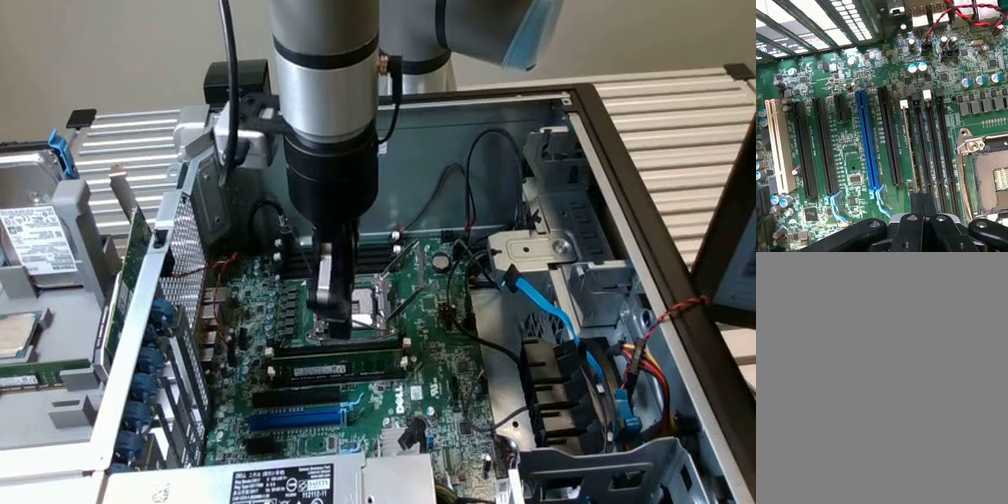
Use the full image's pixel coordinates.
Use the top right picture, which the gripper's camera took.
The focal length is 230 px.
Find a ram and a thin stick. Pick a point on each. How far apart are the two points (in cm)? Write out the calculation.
Ram: pixel (867, 142), depth ≈ 20.8 cm
Thin stick: pixel (910, 146), depth ≈ 20.1 cm
Offset in the image plane ≈ 3.8 cm
Depth offset = 20.8 - 20.1 = 0.7 cm
Total distance = √(offset in the image plane² + depth offset²) = √(3.8² + 0.7²) = 3.9 cm
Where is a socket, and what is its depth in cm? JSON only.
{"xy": [1003, 175], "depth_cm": 21.0}
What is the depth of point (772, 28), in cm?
15.6
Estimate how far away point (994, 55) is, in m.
0.211
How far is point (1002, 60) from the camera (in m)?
0.211
